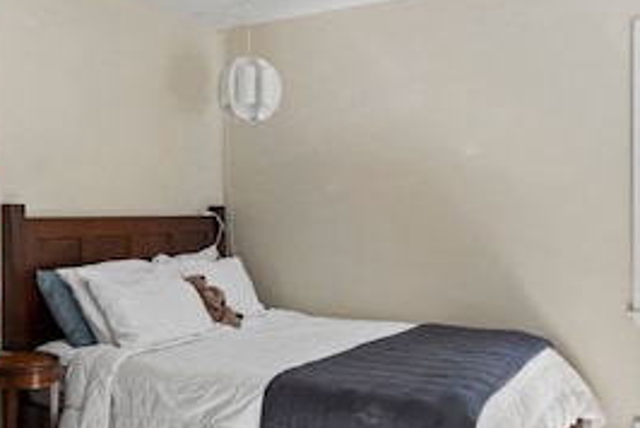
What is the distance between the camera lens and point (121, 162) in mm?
3910

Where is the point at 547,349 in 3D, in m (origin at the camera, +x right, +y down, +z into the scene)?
(1.06, 0.64, 3.33)

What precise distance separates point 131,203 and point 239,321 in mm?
976

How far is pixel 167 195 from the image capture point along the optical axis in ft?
14.0

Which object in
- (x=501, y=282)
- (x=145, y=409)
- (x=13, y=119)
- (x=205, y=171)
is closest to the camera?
(x=145, y=409)

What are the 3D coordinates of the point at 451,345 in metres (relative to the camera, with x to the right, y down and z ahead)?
(0.58, 0.60, 3.18)

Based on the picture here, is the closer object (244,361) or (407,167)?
(244,361)

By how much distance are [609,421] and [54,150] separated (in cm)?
313

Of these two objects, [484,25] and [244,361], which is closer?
[244,361]

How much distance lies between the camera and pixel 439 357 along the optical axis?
2.90 metres

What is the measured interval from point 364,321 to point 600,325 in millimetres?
1233

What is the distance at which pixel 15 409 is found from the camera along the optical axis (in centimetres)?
277

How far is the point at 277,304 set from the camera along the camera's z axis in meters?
4.51

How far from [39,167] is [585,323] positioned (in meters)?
2.87

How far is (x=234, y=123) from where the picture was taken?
468cm

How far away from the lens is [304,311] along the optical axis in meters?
4.42

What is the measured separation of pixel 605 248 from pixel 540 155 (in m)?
0.58

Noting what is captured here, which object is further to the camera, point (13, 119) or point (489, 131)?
point (489, 131)

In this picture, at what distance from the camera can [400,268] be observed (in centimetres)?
411

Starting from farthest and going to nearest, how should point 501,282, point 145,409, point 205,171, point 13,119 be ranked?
point 205,171 > point 501,282 > point 13,119 > point 145,409

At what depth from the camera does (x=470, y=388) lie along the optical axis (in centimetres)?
242

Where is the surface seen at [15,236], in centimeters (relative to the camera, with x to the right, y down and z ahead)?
(-145, 11, 319)

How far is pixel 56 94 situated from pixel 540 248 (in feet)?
8.69
